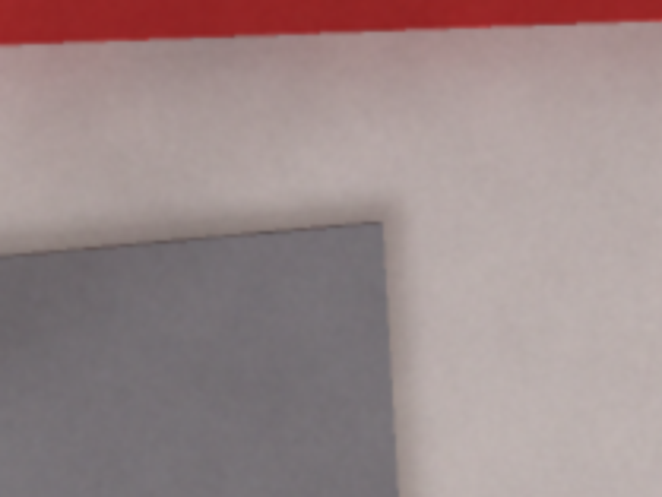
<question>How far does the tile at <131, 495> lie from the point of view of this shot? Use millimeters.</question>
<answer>Maybe 139 millimeters.</answer>
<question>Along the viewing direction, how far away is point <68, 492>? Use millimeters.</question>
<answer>I'd estimate 138 millimeters.</answer>
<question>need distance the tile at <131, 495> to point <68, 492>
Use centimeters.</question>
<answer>About 0.8 centimeters, straight-line.</answer>
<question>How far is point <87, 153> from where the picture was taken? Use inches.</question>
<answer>Estimated at 5.2 inches.</answer>
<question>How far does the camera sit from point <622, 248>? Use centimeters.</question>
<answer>Its depth is about 14.6 centimeters.</answer>
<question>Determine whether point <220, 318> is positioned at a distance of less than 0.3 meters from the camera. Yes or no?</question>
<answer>yes</answer>
